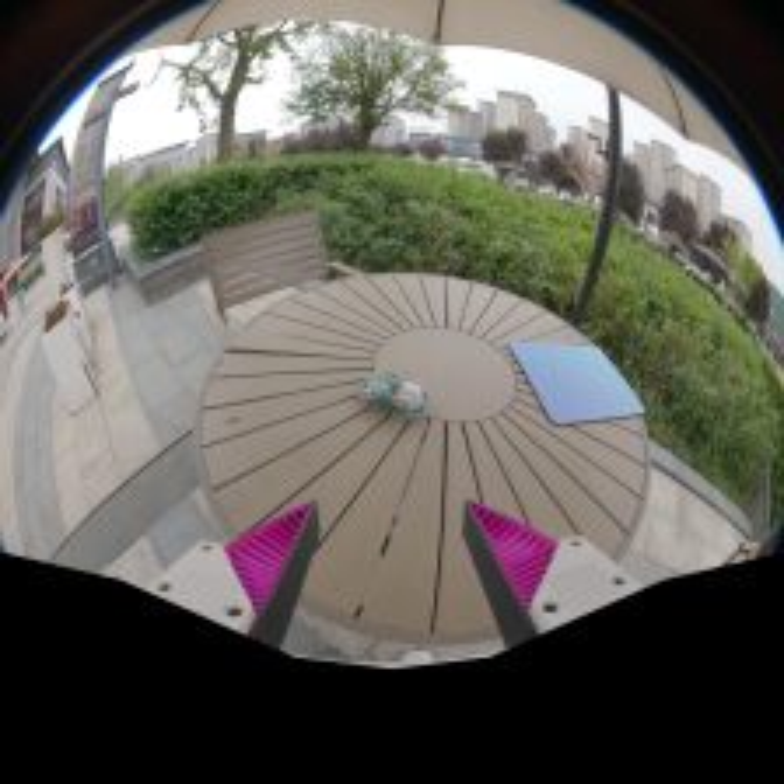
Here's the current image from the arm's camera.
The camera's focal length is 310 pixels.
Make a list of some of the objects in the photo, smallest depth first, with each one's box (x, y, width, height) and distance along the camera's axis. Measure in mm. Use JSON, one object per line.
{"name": "blue laptop", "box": [508, 343, 136, 81], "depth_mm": 494}
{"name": "wooden chair", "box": [203, 210, 151, 112], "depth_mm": 949}

